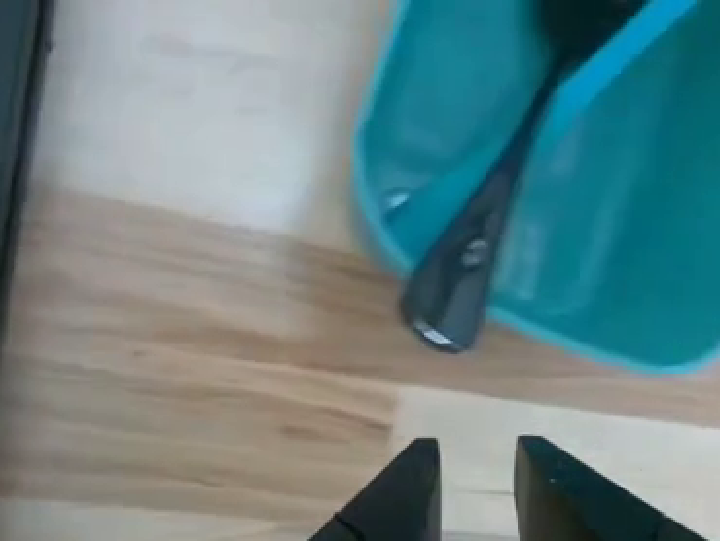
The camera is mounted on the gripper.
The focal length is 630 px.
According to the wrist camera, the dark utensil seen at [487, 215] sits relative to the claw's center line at 0.038 m up.
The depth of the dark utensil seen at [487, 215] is 0.133 m.
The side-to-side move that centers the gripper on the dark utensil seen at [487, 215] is 0.002 m right.
